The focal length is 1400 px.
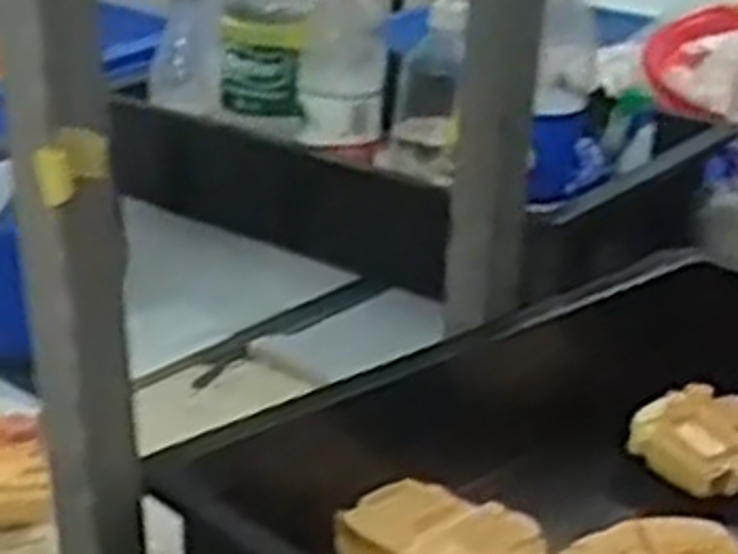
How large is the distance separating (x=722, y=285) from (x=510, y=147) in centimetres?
18.1

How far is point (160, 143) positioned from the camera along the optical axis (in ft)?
3.696

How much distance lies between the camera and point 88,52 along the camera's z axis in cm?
52.4

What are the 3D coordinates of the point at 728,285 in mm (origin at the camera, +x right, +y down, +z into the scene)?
(209, 7, 879)

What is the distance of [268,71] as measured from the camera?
43.72 inches

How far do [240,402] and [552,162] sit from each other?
0.278 meters

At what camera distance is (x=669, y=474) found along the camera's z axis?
0.817m

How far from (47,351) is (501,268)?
12.33 inches

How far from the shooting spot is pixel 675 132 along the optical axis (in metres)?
1.138

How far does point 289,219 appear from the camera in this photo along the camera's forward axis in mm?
1110

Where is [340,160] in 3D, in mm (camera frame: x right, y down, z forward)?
(-24, -88, 1088)

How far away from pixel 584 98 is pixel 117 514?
21.19 inches

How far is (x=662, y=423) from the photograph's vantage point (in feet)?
2.678

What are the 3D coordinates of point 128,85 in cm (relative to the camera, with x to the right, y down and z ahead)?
(-20.7, -16.3, 119.7)

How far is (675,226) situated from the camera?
1.196m

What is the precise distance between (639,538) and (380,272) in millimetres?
481

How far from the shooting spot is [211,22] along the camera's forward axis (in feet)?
3.785
